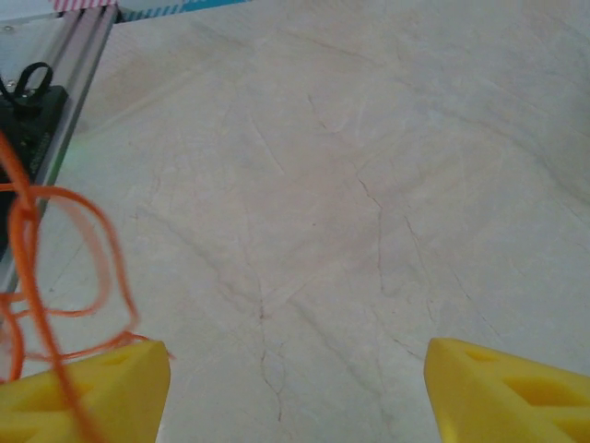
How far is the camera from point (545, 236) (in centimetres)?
20.9

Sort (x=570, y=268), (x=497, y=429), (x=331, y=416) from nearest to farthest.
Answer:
(x=497, y=429), (x=331, y=416), (x=570, y=268)

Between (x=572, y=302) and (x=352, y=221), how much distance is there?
0.122 m

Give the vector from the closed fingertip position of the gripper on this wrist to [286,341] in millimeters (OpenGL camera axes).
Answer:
(-4, -26, -93)

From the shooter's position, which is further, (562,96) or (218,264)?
(562,96)

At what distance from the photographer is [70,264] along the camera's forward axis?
22.9 centimetres

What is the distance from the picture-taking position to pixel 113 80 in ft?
1.196

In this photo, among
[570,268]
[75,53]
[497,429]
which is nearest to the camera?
[497,429]

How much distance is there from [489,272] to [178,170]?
21.9 cm

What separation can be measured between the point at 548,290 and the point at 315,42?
1.013ft

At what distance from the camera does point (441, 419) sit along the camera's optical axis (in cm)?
8.6

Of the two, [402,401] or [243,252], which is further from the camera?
[243,252]

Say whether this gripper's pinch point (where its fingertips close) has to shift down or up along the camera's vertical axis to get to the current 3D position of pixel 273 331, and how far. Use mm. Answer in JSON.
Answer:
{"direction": "down", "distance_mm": 22}

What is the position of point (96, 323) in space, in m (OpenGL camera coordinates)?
(-0.109, -0.056, -0.202)

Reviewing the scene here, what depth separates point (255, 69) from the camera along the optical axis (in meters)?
0.352

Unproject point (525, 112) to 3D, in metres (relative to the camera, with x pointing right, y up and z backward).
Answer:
(0.182, 0.086, -0.278)

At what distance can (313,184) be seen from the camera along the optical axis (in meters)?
0.252

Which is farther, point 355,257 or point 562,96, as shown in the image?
point 562,96

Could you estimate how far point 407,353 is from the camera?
177 mm

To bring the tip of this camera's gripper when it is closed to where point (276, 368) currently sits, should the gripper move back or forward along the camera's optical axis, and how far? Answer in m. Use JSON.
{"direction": "forward", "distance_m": 0.085}

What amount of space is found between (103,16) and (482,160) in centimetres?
49.6

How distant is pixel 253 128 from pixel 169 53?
0.173m

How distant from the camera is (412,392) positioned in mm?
166

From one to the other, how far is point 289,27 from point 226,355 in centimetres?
36.0

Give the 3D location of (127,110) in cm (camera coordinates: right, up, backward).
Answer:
(-14.9, 10.3, -32.9)

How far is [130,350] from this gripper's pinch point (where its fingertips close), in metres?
0.040

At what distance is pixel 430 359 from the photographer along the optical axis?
91 millimetres
